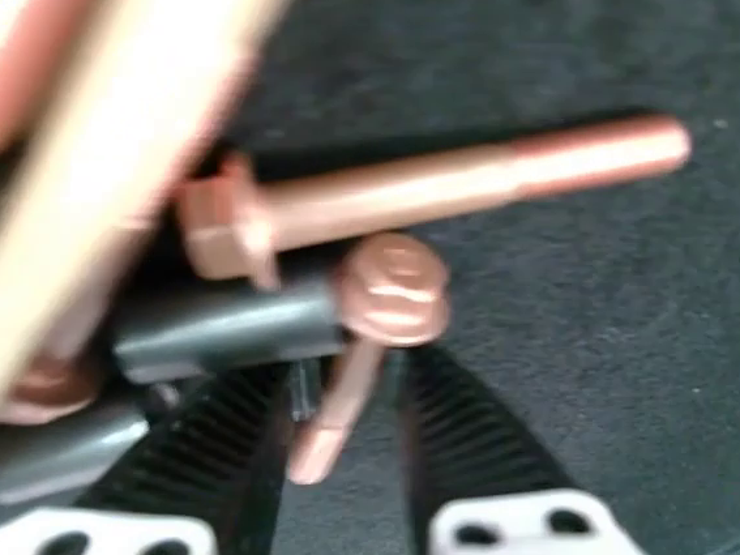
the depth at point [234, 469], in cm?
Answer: 9.2 centimeters
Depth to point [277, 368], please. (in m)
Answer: 0.116 meters
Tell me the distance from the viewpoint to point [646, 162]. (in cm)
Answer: 10.4 centimeters
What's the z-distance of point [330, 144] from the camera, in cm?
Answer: 10.5 centimeters
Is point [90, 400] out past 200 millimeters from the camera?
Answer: No
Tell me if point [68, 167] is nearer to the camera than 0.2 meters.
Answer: Yes
